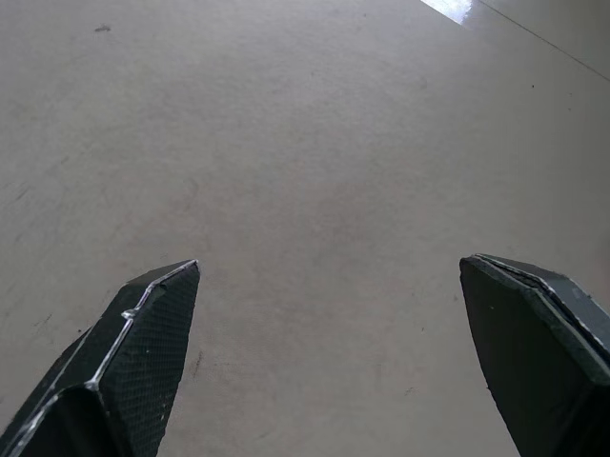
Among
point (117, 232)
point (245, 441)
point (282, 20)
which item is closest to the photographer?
point (245, 441)

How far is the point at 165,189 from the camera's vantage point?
0.552 feet

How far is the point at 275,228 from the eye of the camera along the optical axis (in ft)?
0.547

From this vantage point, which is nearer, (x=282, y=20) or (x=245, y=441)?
(x=245, y=441)

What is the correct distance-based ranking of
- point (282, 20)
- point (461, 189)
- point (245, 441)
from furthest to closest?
point (282, 20), point (461, 189), point (245, 441)

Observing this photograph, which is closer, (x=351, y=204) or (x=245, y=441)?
(x=245, y=441)

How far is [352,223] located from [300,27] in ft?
0.430

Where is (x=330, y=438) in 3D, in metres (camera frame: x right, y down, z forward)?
(0.011, 0.075, 0.134)

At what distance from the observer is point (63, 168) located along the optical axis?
0.168 m

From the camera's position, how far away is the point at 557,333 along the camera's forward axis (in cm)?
6.2

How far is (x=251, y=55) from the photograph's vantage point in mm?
209

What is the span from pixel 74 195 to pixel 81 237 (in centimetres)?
2.1

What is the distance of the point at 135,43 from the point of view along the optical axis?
20.4 centimetres

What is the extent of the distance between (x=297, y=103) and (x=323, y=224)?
7.1 cm

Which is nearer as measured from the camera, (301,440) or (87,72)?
(301,440)

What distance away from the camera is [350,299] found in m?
0.156

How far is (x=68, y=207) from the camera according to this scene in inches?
6.29

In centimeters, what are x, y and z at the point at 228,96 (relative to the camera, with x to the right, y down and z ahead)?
(-3.8, -6.9, 19.5)

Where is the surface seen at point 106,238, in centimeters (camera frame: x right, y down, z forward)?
(-8.1, 0.4, 15.6)

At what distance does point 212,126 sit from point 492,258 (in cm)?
14.5

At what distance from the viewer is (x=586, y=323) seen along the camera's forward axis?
6.1 centimetres

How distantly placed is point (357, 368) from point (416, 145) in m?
0.116

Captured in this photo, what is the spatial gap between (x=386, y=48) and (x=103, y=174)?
173mm
